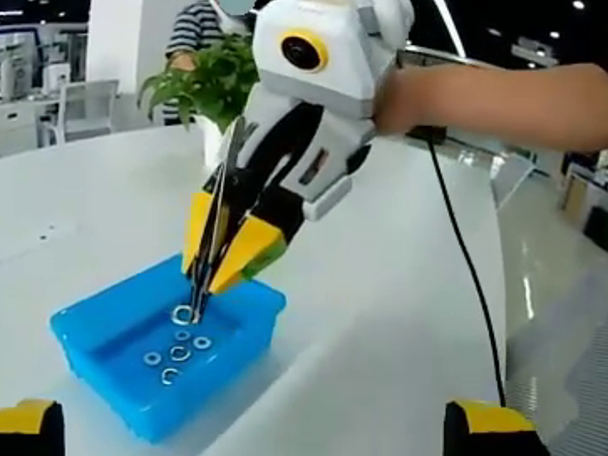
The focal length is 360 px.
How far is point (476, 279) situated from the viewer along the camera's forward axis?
513 millimetres

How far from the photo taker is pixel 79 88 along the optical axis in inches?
75.78

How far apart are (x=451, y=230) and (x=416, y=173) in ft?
1.611

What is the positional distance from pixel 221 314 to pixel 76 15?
5919mm

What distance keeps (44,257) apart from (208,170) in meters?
0.470

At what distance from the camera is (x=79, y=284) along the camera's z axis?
1.101 ft

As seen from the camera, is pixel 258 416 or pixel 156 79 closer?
pixel 258 416

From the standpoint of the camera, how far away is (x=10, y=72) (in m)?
2.027

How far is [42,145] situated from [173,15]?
171.2 centimetres

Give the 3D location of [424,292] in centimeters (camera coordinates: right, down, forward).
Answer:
(16.4, 8.4, 45.2)

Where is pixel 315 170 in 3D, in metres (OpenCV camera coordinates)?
(0.007, -0.032, 0.196)

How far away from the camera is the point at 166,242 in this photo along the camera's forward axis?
0.458 meters

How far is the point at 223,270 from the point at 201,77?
603mm

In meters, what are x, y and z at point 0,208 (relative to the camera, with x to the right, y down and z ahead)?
(-0.528, -0.043, 0.455)

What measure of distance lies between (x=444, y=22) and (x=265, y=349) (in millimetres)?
5779

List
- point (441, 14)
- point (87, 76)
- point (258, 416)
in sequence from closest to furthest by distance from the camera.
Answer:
1. point (258, 416)
2. point (87, 76)
3. point (441, 14)

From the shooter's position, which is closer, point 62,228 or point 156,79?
point 62,228

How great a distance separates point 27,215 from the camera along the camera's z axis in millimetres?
450

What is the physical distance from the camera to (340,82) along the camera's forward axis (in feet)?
0.586

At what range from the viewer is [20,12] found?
3.374 m

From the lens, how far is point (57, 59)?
4.105 m

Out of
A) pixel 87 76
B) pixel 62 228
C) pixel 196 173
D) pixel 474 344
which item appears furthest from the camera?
pixel 87 76

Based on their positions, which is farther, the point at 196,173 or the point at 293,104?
the point at 196,173
